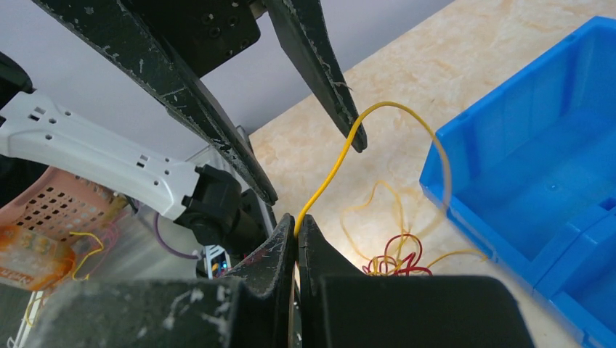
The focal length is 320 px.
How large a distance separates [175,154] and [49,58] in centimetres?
27.9

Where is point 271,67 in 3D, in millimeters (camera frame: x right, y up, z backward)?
(-77, 228, -658)

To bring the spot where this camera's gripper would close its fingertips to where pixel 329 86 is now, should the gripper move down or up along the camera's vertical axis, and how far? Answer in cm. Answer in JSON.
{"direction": "up", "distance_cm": 5.4}

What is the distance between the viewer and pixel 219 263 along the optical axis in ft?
1.66

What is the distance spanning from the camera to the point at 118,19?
3.61 inches

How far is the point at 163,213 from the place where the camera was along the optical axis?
374 mm

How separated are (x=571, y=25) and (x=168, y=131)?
73.9 centimetres

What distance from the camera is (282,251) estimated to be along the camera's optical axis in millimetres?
95

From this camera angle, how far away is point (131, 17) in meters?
0.09

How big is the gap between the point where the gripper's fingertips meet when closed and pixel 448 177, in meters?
0.26

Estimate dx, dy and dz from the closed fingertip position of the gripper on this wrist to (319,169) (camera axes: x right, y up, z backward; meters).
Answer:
(0.023, 0.032, -0.384)

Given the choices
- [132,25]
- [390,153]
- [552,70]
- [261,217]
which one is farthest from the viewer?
[261,217]

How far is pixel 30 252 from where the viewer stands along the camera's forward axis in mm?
615

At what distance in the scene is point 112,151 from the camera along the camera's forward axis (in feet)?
1.14

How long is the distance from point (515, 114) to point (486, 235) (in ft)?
0.49

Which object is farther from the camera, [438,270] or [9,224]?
[9,224]

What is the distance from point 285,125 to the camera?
25.49 inches

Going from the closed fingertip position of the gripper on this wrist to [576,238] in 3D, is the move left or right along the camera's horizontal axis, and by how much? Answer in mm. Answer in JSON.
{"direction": "right", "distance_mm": 196}

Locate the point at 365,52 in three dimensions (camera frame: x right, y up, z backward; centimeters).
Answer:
(12.5, 27.4, -69.2)

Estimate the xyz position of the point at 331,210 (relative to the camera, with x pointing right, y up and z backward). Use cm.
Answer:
(3.5, -5.2, -47.3)

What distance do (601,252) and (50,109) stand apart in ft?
1.66

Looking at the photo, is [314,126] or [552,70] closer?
[552,70]

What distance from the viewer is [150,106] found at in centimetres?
62.9

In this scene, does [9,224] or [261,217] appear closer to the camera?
[261,217]

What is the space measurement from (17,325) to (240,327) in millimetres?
869

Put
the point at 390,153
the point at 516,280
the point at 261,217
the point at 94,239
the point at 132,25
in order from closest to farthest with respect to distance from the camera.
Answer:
the point at 132,25
the point at 516,280
the point at 390,153
the point at 261,217
the point at 94,239

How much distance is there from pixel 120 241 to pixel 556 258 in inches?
28.60
